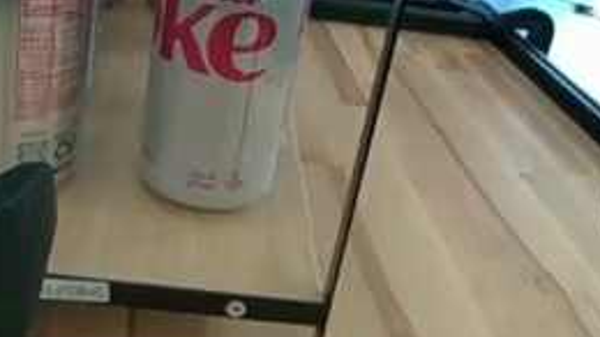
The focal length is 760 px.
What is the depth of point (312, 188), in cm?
45.6
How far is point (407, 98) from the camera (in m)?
0.671
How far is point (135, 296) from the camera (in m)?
0.293
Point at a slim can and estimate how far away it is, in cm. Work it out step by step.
Position in the image: (236, 1)
Endpoints: (151, 72), (290, 95)
Size in the image = √((290 - 151)² + (95 - 72)²) = 141 px
Actual size ≈ 6.1 cm
Depth = focal length · actual size / size in the image = 760 · 6.1 / 141 = 32.9 cm
